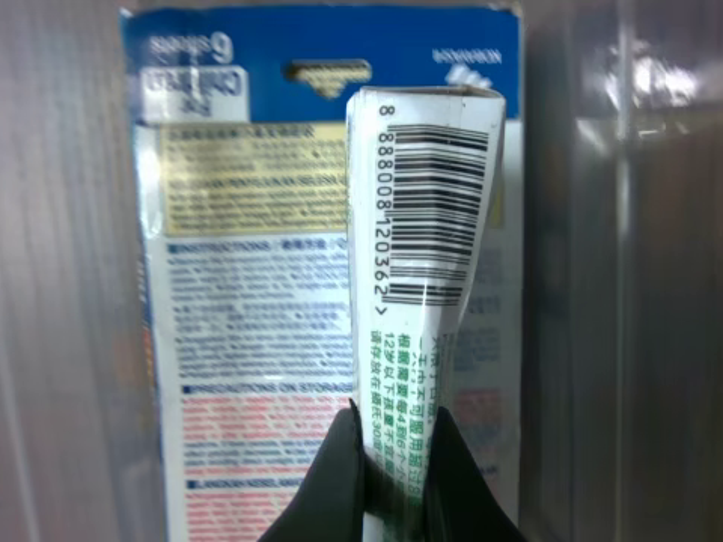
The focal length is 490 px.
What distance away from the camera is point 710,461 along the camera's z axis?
0.169m

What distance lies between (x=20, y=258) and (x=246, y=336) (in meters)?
0.086

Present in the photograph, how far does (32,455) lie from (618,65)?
9.26 inches

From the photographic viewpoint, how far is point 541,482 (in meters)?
0.172

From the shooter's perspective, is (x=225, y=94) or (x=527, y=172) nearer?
(x=225, y=94)

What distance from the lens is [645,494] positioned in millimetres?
172

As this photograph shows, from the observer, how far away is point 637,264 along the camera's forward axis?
160 millimetres

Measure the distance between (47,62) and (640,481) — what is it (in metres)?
0.244

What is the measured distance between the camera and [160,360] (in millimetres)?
138

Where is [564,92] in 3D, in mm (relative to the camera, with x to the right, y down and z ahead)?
(65, -58, 152)

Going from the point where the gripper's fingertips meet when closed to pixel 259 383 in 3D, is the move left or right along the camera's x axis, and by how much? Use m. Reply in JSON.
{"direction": "left", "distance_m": 0.035}

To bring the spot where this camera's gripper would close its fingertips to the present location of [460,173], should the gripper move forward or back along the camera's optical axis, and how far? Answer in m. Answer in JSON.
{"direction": "back", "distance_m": 0.025}

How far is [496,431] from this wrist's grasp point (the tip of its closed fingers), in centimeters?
5.7

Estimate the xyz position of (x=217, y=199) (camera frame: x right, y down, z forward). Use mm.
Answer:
(-37, -19, 130)

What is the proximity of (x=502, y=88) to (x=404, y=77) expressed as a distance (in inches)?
0.99

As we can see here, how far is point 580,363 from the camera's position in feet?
0.542

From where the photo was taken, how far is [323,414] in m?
0.137

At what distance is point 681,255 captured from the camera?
0.159 m

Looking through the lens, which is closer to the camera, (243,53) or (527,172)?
(243,53)

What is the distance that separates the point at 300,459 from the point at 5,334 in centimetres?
10.9

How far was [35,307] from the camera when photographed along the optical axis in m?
0.167

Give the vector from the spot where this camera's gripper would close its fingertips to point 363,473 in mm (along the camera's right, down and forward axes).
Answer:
(-6, -3, -19)

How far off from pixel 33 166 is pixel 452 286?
0.150 metres

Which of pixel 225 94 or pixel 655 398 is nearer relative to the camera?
pixel 225 94

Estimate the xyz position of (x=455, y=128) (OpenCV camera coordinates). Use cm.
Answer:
(1.3, -2.0, 6.8)
